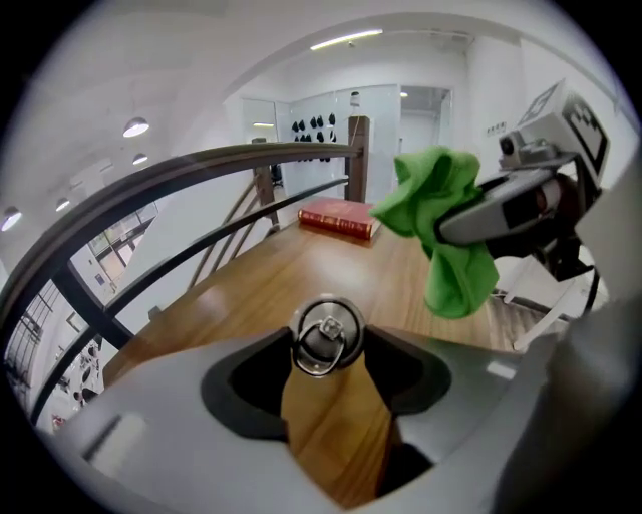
the depth at pixel <221, 262>?
1.71 m

Hey, which is nearer the camera, pixel <366, 182> or pixel <251, 123>?
pixel <366, 182>

how much farther is pixel <280, 172> compared to pixel <359, 249>
3.46 m

Which one is farther, camera-wise: pixel <413, 309> or pixel <216, 173>?
pixel <216, 173>

Checking: how far is pixel <359, 249> from pixel <251, 123>?
3.86 m

